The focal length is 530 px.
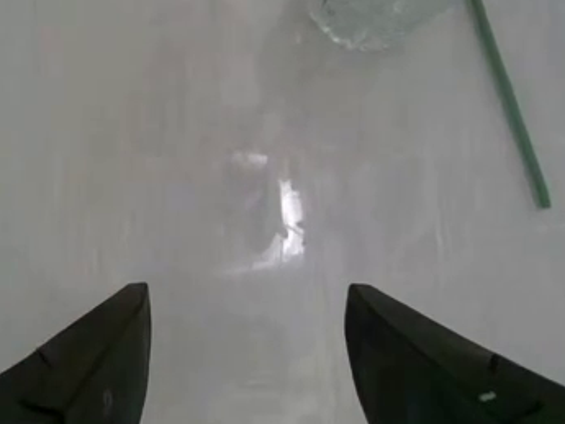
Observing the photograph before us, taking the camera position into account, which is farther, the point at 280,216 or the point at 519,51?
the point at 519,51

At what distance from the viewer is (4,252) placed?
0.656 ft

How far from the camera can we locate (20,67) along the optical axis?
215 millimetres

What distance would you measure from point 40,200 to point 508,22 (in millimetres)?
235

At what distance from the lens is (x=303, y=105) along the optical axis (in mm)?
242

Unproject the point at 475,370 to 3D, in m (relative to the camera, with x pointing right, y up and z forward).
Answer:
(0.025, -0.021, 0.074)

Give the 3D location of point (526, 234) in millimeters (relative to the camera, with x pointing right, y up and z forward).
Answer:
(108, -10, 256)

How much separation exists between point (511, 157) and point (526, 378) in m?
0.207

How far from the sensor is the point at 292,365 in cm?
21.9

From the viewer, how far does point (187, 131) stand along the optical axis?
0.227 m

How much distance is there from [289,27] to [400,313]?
184 millimetres

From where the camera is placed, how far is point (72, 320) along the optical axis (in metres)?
0.202

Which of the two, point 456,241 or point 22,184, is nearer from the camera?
point 22,184

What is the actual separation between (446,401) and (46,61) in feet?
0.692

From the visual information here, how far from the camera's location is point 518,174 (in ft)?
0.855

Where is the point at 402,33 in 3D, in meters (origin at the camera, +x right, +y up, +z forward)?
(0.050, 0.077, 0.237)

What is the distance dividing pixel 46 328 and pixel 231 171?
10.1 cm

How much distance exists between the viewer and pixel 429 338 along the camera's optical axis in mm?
85

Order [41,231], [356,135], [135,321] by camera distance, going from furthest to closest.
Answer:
[356,135] > [41,231] > [135,321]

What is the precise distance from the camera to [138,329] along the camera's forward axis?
0.277ft

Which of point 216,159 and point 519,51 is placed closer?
point 216,159

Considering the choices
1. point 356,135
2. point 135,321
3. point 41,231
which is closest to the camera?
point 135,321
